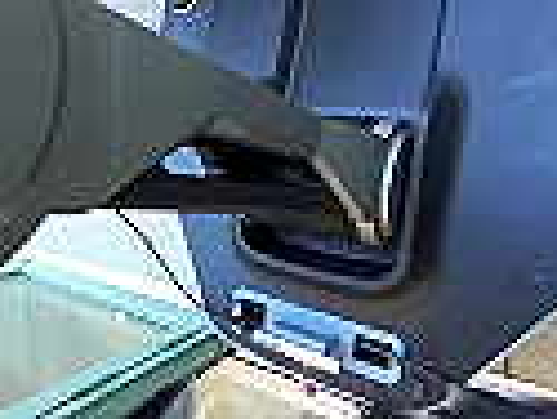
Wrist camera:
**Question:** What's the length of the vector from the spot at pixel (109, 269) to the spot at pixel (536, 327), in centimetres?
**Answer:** Close to 105.8 centimetres.

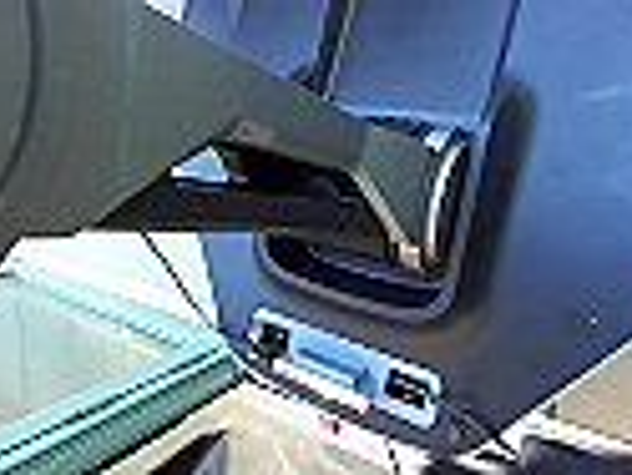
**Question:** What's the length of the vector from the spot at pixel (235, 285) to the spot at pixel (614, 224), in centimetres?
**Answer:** Close to 39.3 centimetres.

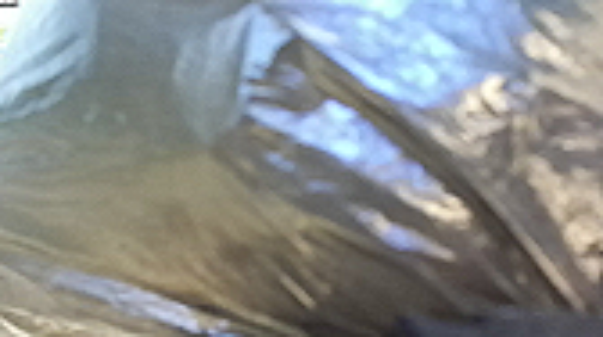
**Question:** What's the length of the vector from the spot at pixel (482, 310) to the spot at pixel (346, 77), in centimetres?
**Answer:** Close to 10.3 centimetres.

